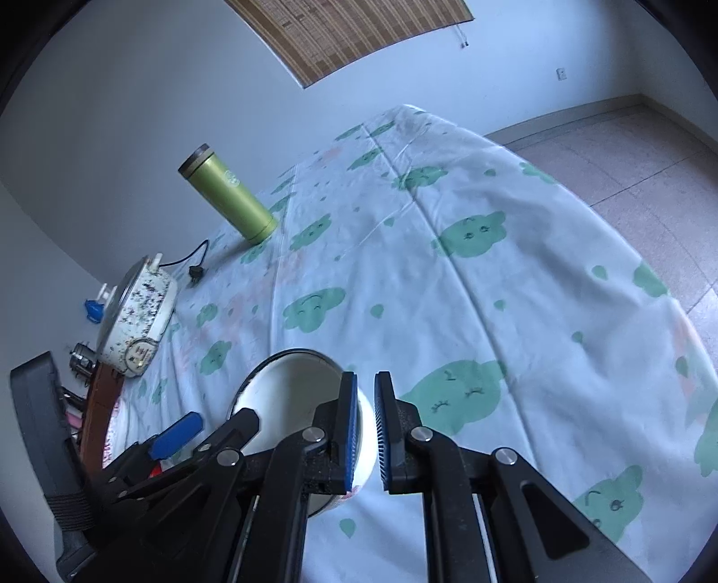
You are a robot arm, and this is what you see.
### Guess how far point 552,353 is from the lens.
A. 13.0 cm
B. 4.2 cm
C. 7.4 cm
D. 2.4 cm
A

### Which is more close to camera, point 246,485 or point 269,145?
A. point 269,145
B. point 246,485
B

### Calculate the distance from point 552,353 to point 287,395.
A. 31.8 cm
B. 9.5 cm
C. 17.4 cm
C

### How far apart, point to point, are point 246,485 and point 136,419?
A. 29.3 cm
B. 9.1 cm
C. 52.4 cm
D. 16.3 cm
C

